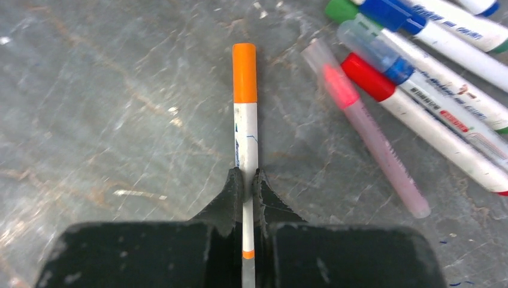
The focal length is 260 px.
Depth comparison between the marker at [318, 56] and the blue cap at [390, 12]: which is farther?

marker

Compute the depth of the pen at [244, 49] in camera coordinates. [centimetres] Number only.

13.2

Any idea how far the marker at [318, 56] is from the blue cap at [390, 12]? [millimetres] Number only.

39

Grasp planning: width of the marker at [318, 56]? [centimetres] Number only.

1.1

